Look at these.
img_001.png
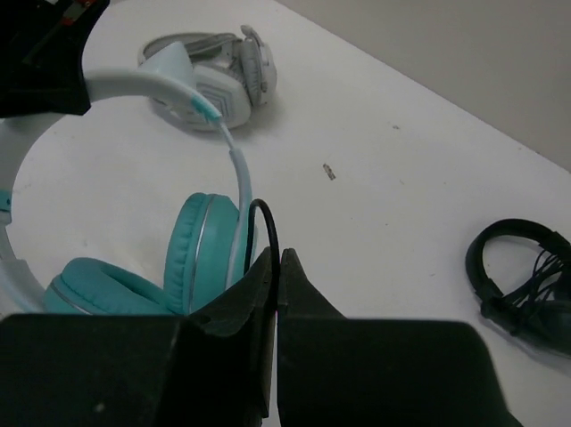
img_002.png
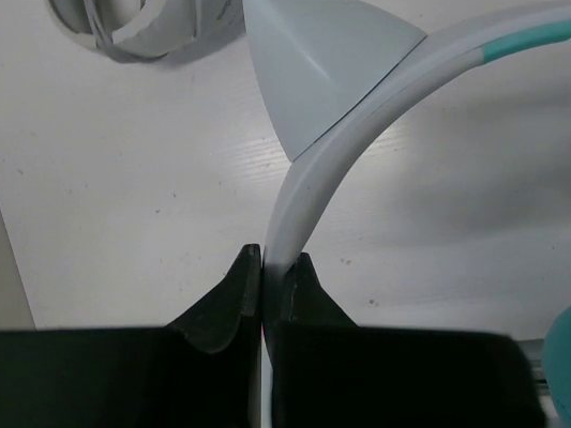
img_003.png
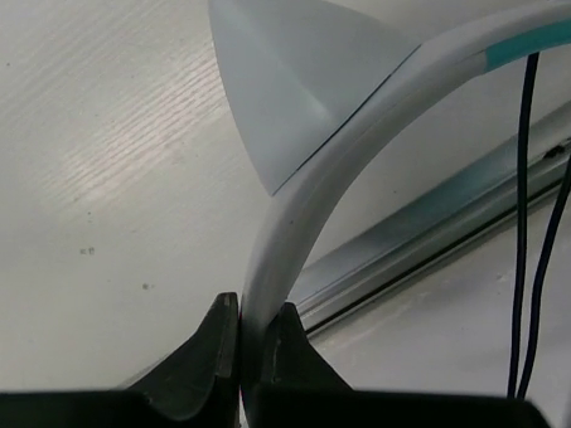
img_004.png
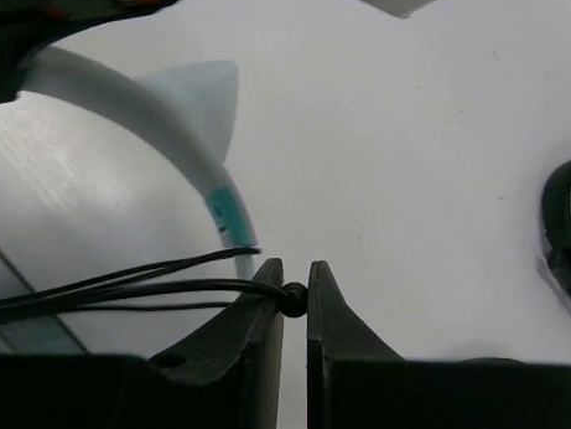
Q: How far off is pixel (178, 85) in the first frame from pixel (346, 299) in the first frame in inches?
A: 11.9 in
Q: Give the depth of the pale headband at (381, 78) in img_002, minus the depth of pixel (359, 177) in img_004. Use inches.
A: -11.4 in
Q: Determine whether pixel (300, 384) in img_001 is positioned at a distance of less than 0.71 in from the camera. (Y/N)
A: N
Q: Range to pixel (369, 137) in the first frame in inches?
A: 22.8 in
